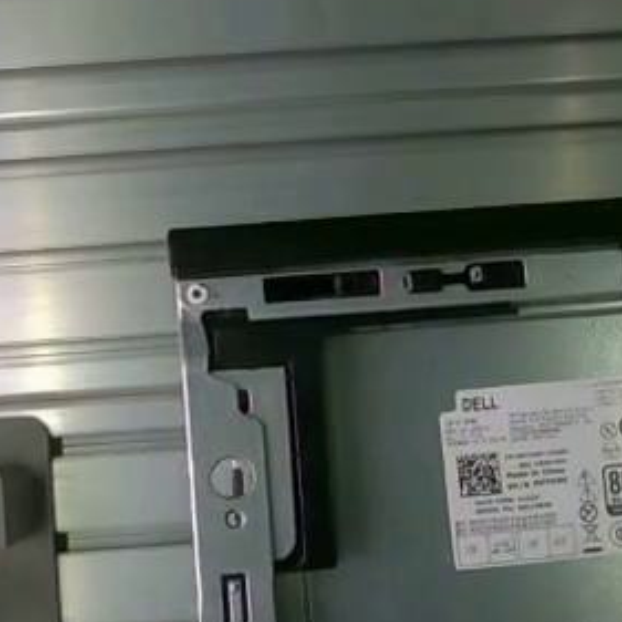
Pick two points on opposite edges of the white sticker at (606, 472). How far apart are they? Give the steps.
Physical span ~ 4.1 cm
Edges: (598, 382), (614, 552)
Span in pixels = sqrt((614 - 598)**2 + (552 - 382)**2) = 171 px
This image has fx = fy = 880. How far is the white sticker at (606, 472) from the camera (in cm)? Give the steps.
Distance = focal length * physical span / span in pixels = 880 * 4.1 / 171 = 21.1 cm
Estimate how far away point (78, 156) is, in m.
0.37
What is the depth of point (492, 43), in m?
0.38
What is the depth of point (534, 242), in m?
0.20
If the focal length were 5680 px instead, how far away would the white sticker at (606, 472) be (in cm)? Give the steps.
Distance = focal length * physical span / span in pixels = 5680 * 4.1 / 171 = 136.2 cm
